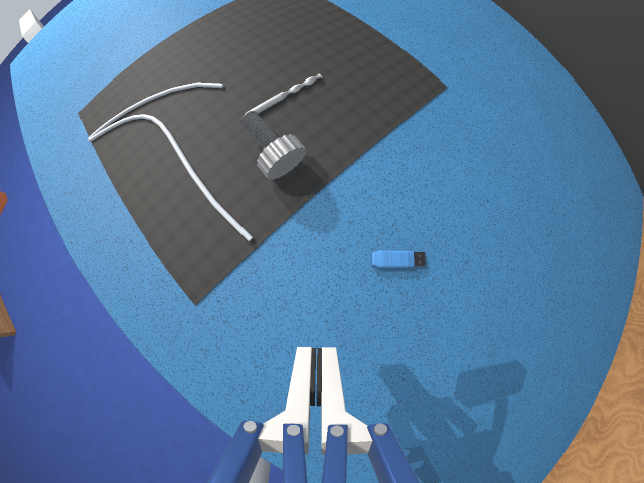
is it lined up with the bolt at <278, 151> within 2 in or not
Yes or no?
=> no
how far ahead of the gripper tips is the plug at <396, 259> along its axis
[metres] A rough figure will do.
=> 0.10 m
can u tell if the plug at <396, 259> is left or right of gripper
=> right
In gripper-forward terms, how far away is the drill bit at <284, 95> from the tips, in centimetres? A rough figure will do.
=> 17 cm
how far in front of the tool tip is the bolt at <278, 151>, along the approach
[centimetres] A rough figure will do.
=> 10 cm
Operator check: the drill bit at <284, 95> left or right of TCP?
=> left
